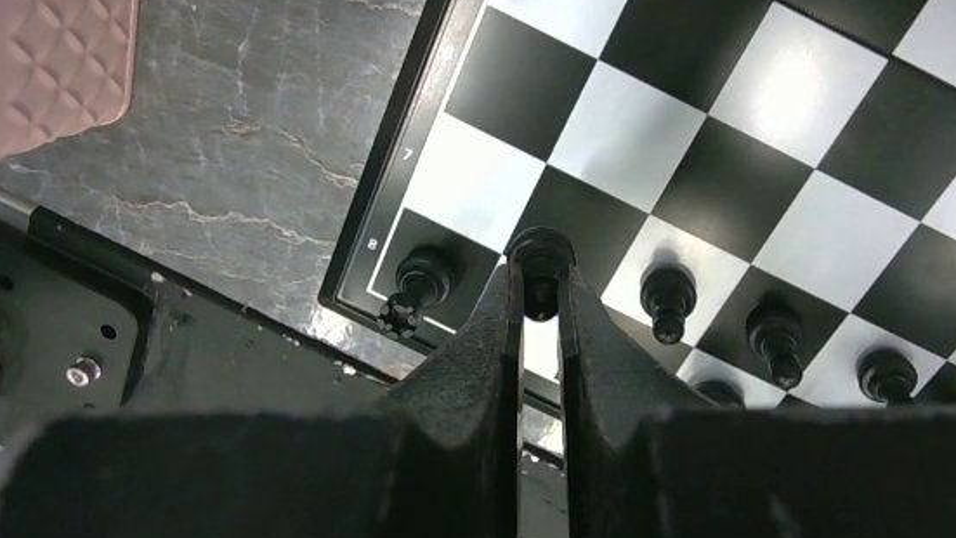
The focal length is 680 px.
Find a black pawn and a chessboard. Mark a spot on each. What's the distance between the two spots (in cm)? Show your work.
Black pawn: pixel (667, 287), depth ≈ 18.9 cm
Chessboard: pixel (759, 35), depth ≈ 16.5 cm
Gap across the image ≈ 6.7 cm
Depth gap = 18.9 - 16.5 = 2.4 cm
Total distance = √(gap across the image² + depth gap²) = √(6.7² + 2.4²) = 7.1 cm
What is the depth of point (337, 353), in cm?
24.1
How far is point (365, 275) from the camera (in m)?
0.207
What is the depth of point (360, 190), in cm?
19.9
